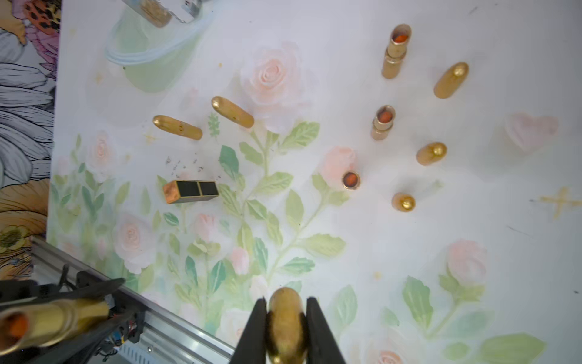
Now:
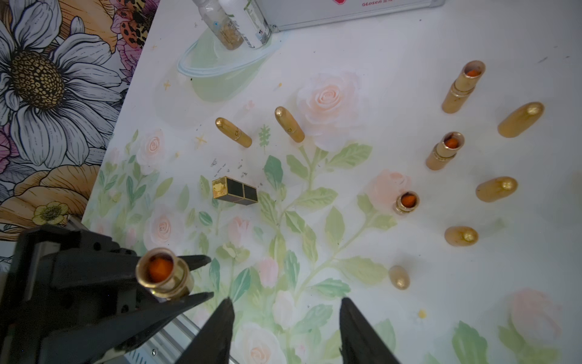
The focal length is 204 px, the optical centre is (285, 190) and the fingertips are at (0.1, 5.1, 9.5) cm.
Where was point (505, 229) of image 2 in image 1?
[442, 189]
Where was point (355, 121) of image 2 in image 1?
[301, 97]
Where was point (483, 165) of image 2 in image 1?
[421, 129]
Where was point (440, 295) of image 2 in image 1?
[391, 256]
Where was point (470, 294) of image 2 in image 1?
[415, 251]
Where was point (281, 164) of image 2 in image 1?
[235, 153]
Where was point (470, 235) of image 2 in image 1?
[408, 203]
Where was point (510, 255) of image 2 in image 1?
[446, 212]
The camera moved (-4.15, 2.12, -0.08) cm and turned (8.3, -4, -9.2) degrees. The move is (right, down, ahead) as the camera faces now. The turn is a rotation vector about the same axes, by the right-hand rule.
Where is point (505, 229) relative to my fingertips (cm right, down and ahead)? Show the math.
Same point in image 1: (442, 189)
Lens distortion: small
With the camera's turn undone = (442, 189) rotated by (-8.3, 4, 9.2) degrees = (465, 248)
Shift in x = 465 - 505 = -40 px
Pixels from centre = 465 - 285 = 180 px
Depth = (focal length * move right - pixels from centre * move ahead) / shift = (204 * (-4.15) - 180 * (-0.08)) / (-40) = (-846.6 - (-14.4)) / (-40) = -832.2 / (-40) = 20.8 cm
Right of the camera ≈ 22.5 cm
Down from the camera ≈ 3.7 cm
Offset = (right, down, depth) - fingertips = (22.5, 3.7, 20.8) - (0.1, 5.1, 9.5) = (22.4, -1.4, 11.3) cm
If I closed now, would that point be between the fingertips? no
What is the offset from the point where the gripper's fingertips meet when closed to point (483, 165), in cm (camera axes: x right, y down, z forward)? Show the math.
Same point in image 1: (421, 129)
Lens distortion: small
With the camera's turn undone = (421, 129) rotated by (-8.3, 4, 9.2) degrees = (445, 182)
Shift in x = 445 - 483 = -38 px
Pixels from centre = 445 - 285 = 160 px
Depth = (focal length * move right - pixels from centre * move ahead) / shift = (204 * (-4.15) - 160 * (-0.08)) / (-38) = (-846.6 - (-12.8)) / (-38) = -833.8 / (-38) = 21.9 cm
Right of the camera ≈ 21.3 cm
Down from the camera ≈ -2.5 cm
Offset = (right, down, depth) - fingertips = (21.3, -2.5, 21.9) - (0.1, 5.1, 9.5) = (21.2, -7.6, 12.4) cm
If I closed now, would that point be between the fingertips? no
